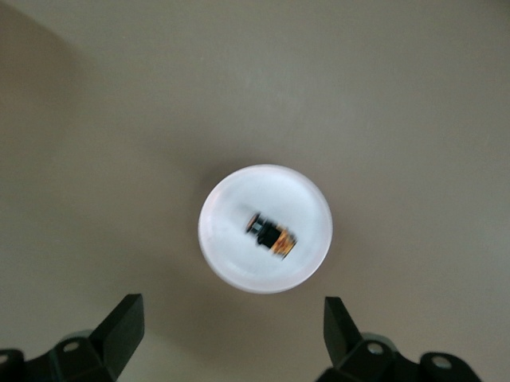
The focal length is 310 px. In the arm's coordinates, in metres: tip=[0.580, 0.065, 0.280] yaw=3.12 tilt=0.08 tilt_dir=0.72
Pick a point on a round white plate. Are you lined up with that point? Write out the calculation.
Round white plate: at (275, 191)
Spot straight below the gripper: (258, 201)
Error right in the image ≈ 0.024 m
Error up in the image ≈ 0.015 m
Image right, in the arm's axes = (cos(yaw), sin(yaw)) = (cos(3.12), sin(3.12)) = (-1.000, 0.022)
Image up, in the arm's axes = (-sin(yaw), cos(yaw)) = (-0.022, -1.000)
Move = error right × image right + error up × image up = 0.024 × (-1.000, 0.022) + 0.015 × (-0.022, -1.000) = (-0.024, -0.014) m
New position = tip + move = (0.580, 0.065) + (-0.024, -0.014) = (0.556, 0.051) m
Distance to move = √((-0.024)² + (-0.014)²) = 0.028 m
Lined up (within 0.02 m)? 0.028 ≥ 0.02, so no
